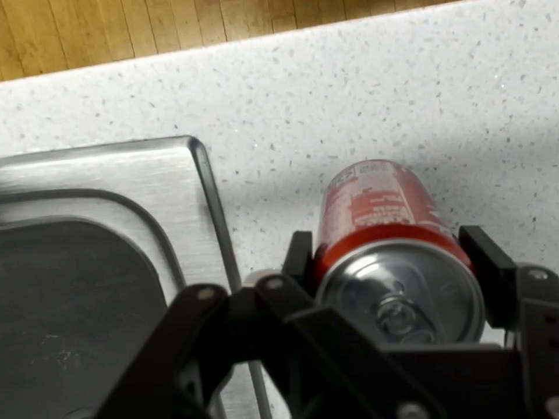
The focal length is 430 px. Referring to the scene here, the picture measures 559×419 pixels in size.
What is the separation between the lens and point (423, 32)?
0.680ft

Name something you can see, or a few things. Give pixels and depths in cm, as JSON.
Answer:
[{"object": "steel double sink", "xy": [180, 191], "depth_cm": 23.7}]

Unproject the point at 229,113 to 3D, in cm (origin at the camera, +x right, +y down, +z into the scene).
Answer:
(-2.6, -5.0, 22.7)

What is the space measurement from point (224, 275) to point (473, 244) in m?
0.144

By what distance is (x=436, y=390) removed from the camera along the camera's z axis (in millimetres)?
83

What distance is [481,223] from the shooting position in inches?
9.15

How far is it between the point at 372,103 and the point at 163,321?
0.159m

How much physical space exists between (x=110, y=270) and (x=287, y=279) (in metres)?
0.174

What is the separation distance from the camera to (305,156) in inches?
9.09

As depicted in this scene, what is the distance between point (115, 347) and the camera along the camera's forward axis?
282 millimetres

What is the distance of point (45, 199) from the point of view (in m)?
0.245

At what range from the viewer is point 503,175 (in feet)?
0.734

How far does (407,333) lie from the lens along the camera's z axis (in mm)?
128

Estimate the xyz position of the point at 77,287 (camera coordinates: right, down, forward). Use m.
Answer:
(-0.124, 0.048, 0.270)

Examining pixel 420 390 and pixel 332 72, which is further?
pixel 332 72

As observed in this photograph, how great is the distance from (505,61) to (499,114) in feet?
0.085

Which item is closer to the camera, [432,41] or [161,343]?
[161,343]

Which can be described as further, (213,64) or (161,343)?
(213,64)
